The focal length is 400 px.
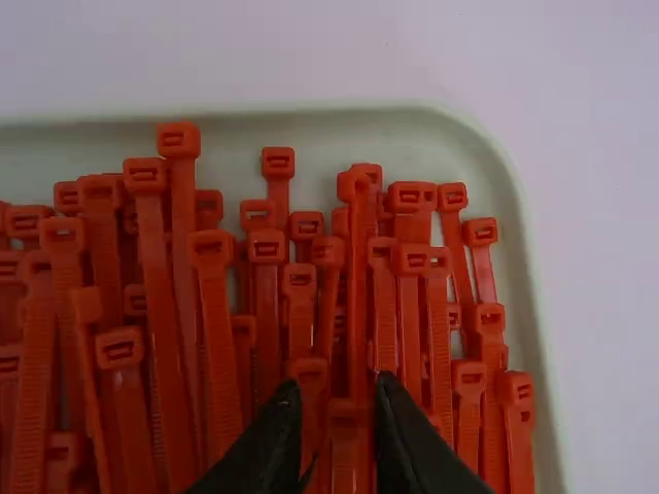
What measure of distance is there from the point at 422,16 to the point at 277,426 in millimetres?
134

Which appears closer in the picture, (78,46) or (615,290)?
(78,46)

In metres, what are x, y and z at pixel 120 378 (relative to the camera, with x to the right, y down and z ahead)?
(-0.050, 0.029, 0.092)

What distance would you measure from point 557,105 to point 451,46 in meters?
0.044

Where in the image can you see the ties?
[268, 298]

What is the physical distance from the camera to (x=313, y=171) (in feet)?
0.385

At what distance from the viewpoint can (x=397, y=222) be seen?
0.380ft

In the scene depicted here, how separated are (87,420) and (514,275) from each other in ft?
0.403

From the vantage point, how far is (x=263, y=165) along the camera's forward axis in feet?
0.368

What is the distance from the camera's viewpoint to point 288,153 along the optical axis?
113 millimetres

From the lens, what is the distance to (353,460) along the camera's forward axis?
100mm

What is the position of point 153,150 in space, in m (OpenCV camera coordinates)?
(-0.049, -0.026, 0.105)

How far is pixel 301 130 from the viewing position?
0.382 ft

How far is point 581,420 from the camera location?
0.428ft

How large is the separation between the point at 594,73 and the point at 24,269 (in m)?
0.190

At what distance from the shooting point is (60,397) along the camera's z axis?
9.3 cm

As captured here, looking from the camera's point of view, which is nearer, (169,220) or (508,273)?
(169,220)
